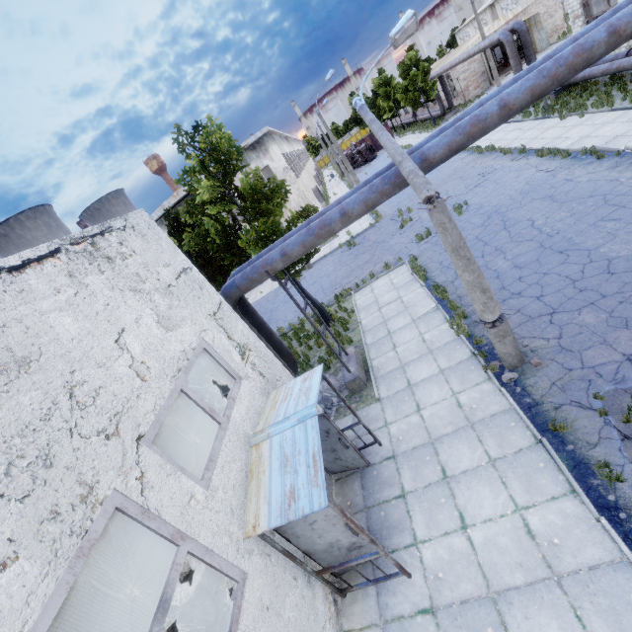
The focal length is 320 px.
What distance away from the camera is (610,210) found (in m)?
10.2

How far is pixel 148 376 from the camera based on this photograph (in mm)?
5008

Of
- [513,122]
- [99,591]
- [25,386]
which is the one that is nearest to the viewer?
[25,386]

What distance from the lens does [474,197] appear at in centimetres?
1714

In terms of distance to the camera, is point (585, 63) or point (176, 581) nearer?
point (176, 581)

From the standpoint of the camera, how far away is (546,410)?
6.71 meters

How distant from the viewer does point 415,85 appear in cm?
3734

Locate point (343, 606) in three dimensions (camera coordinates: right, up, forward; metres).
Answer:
(0.53, -5.65, 6.14)

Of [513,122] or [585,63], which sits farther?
[513,122]

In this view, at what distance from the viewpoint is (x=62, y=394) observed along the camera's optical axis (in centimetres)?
380

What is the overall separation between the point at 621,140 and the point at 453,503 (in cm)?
1607

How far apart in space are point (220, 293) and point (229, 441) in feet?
15.0

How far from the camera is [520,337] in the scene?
335 inches

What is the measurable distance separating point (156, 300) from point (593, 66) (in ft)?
90.1

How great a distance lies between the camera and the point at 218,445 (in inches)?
220

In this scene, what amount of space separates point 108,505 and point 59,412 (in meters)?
1.21

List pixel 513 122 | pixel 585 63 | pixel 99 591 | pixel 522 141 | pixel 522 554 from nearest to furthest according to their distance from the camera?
pixel 522 554 < pixel 585 63 < pixel 99 591 < pixel 522 141 < pixel 513 122

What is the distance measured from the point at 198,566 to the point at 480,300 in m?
10.2

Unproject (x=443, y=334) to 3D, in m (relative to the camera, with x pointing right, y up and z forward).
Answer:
(4.18, -0.60, 10.33)

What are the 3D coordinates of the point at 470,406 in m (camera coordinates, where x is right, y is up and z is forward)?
(3.82, -2.23, 7.81)

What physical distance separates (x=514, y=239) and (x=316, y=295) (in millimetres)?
10832

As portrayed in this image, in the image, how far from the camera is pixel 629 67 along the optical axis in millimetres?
15852

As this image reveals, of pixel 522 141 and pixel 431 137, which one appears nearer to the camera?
pixel 431 137
